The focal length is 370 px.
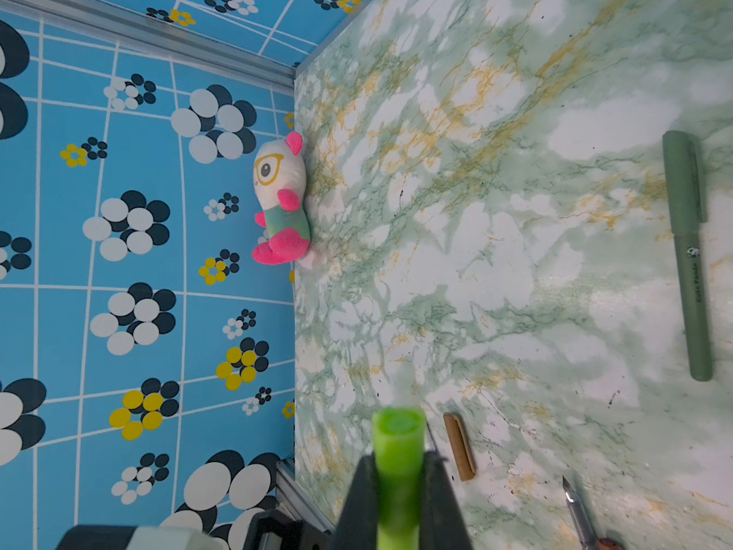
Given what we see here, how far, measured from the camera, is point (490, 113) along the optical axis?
32.8cm

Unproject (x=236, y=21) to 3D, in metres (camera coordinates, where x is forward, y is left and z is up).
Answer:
(0.610, 0.211, 0.389)

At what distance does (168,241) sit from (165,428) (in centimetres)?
30.0

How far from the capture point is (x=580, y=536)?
10.20 inches

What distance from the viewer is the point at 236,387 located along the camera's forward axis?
2.399 feet

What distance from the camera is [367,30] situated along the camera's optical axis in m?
0.49

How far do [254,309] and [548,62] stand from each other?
62.9 cm

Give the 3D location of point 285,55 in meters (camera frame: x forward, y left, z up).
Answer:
(0.697, 0.149, 0.387)

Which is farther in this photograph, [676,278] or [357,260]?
[357,260]

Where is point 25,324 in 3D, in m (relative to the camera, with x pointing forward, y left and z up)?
(0.568, 0.483, -0.065)

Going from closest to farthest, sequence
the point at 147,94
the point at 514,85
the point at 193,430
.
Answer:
the point at 514,85, the point at 147,94, the point at 193,430

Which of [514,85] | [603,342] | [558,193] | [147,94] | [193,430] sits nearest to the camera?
[603,342]

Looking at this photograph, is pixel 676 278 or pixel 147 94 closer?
pixel 676 278

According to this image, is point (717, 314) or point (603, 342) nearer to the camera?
point (717, 314)

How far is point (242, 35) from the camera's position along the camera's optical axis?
644mm

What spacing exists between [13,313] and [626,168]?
753 mm

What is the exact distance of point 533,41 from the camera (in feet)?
0.95

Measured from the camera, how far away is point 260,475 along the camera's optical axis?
76.1 cm

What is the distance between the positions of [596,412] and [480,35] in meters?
0.32

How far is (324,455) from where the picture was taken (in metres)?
0.61

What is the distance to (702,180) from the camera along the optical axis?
0.666 ft

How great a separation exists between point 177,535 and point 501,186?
30.5cm

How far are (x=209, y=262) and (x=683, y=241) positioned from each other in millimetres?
681
